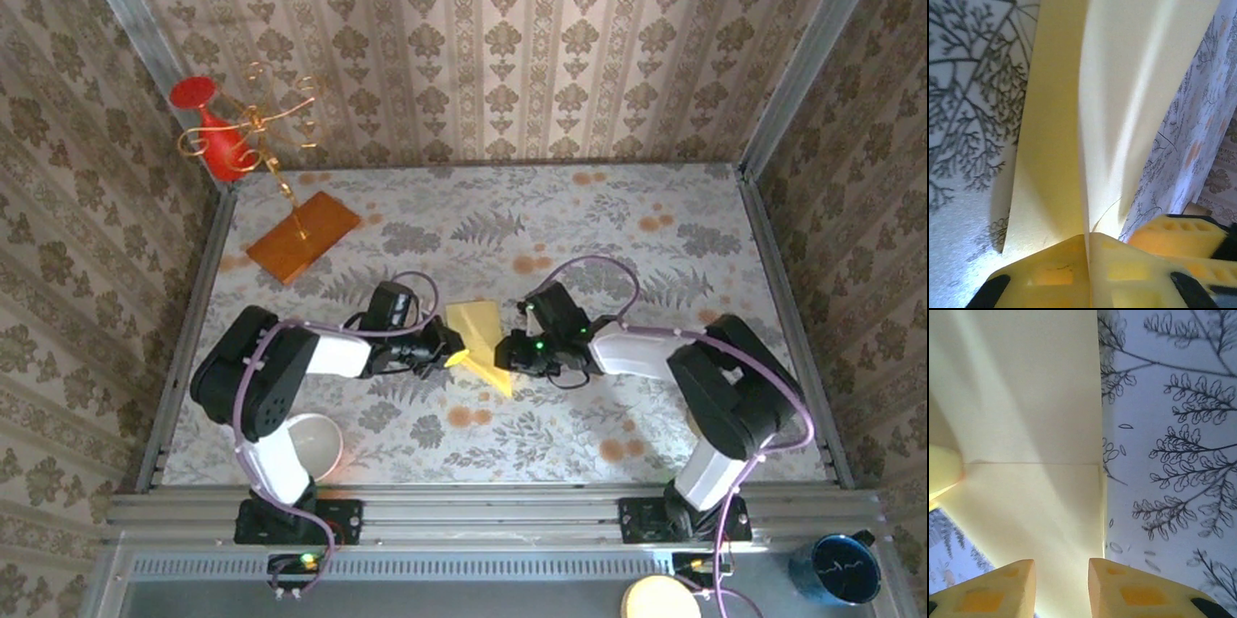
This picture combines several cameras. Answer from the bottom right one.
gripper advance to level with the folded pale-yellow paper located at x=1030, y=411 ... 41 mm
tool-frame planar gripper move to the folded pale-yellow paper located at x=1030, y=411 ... left: 13 mm, then up: 48 mm
